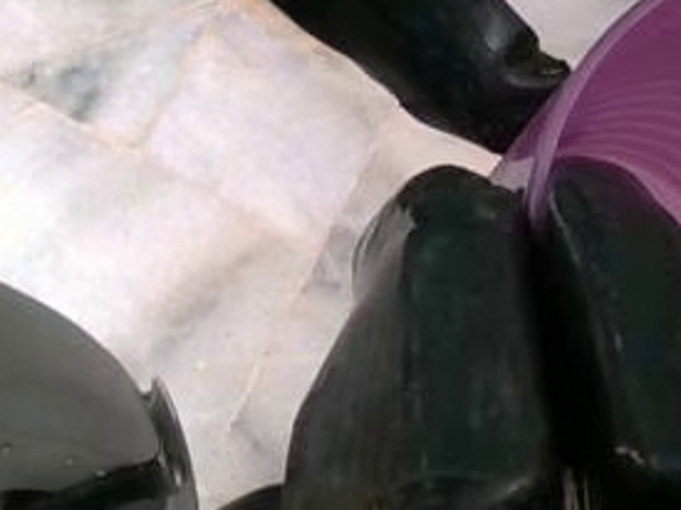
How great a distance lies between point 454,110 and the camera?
0.439 ft

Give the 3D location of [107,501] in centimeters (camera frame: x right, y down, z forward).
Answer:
(-10.7, 11.6, 48.6)

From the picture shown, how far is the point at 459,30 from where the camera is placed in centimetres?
12.8

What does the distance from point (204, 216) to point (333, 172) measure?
0.132m

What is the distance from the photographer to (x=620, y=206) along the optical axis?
7.6cm

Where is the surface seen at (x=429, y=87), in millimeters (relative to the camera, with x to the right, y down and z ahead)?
(13, -23, 134)

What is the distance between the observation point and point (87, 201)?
1001 millimetres

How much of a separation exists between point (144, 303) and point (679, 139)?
835 mm

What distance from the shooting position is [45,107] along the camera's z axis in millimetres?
1058

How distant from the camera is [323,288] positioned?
932mm

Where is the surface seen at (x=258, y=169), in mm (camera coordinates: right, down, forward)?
(-77, -85, 998)

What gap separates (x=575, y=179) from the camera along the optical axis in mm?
83

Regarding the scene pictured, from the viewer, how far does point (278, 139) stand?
3.320 ft

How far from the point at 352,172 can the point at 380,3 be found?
0.857 m

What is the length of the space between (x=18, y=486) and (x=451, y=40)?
0.381 meters

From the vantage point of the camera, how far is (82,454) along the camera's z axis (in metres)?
0.457
